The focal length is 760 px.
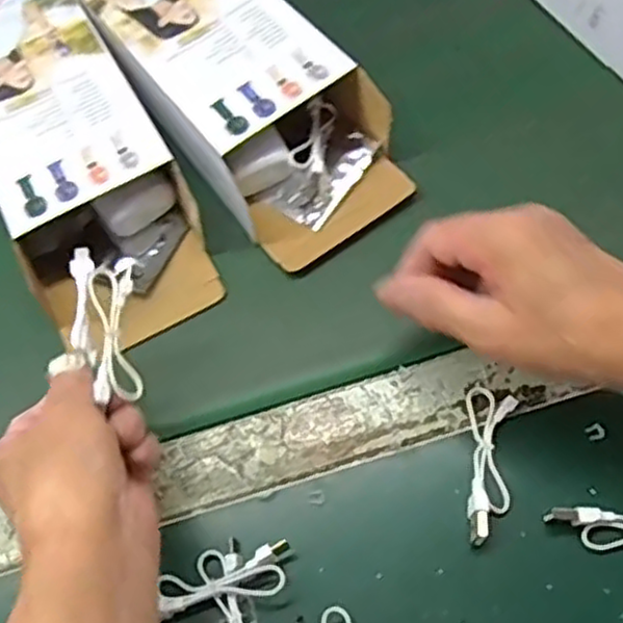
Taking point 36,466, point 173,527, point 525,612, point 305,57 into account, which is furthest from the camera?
point 305,57

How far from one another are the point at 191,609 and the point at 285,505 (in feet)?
0.206

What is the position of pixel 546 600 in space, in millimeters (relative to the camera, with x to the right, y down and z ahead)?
(105, 129, 340)

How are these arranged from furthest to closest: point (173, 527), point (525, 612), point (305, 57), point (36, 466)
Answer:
point (305, 57) > point (173, 527) > point (525, 612) > point (36, 466)

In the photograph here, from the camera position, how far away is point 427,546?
0.357 meters

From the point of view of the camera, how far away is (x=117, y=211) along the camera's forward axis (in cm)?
43.7

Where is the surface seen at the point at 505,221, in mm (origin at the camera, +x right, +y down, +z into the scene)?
(84, -39, 327)

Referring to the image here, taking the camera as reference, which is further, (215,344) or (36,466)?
(215,344)

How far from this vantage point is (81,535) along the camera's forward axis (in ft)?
0.898

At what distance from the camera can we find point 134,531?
0.292 metres

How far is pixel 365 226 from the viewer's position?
0.445 m

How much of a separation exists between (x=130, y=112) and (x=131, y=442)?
0.202 meters

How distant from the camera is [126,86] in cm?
44.6

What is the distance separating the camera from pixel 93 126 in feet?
1.427

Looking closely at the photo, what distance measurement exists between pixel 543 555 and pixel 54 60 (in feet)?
1.288

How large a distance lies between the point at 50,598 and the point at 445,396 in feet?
0.702

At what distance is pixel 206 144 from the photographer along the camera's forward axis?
1.398 feet

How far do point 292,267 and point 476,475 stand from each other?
156mm

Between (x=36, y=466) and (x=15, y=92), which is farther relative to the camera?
(x=15, y=92)

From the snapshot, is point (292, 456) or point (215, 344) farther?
point (215, 344)

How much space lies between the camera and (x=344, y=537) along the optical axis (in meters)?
0.360

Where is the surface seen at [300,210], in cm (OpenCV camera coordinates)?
(-0.7, -6.0, 45.2)

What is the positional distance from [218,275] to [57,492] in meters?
0.189
